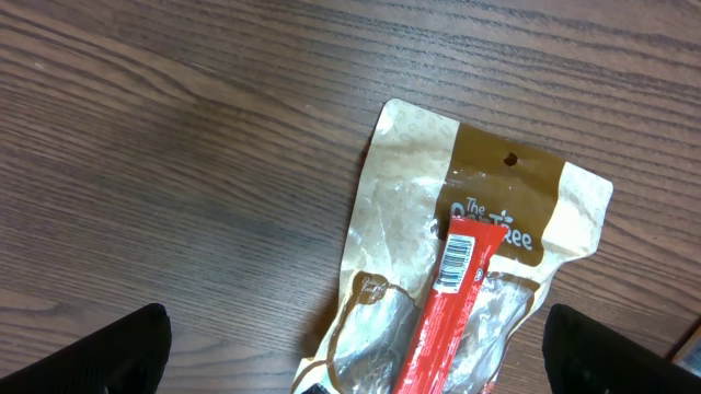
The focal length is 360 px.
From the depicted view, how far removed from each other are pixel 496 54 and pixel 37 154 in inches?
9.99

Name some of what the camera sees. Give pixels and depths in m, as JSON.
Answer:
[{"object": "tan plastic snack pouch", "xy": [405, 219], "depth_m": 0.205}]

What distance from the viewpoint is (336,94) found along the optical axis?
19.2cm

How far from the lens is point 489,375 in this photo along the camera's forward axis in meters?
0.24

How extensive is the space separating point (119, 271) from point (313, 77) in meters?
0.17

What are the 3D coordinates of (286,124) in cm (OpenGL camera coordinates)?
(-3.6, 4.1, -19.4)

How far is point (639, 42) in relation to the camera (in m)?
0.19

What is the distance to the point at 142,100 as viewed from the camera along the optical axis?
0.607 ft

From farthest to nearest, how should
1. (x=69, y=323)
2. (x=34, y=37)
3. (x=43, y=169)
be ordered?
(x=69, y=323)
(x=43, y=169)
(x=34, y=37)

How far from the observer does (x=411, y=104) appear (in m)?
0.20

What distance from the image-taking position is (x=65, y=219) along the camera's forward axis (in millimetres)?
203

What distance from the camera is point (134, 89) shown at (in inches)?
7.21

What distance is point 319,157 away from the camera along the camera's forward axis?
0.20 m

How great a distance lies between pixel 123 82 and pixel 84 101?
2.3cm

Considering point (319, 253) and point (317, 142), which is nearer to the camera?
point (317, 142)

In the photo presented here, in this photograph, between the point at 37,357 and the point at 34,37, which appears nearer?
the point at 34,37

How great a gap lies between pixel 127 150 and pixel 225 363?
0.502 feet

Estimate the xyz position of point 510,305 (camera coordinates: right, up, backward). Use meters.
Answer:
(0.100, -0.068, -0.223)
